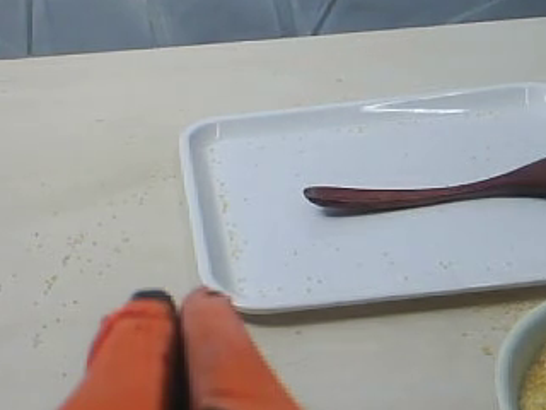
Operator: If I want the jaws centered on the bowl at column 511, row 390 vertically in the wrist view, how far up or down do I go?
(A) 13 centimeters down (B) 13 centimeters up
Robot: (A)
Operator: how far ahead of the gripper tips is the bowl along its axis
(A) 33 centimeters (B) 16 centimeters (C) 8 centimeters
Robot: (B)
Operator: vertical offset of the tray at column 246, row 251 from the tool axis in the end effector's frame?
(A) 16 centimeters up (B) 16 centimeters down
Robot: (B)
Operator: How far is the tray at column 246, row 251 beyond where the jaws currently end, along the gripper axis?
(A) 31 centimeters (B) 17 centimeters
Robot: (A)
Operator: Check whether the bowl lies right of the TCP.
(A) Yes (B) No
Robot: (A)
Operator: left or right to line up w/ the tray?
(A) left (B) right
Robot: (B)
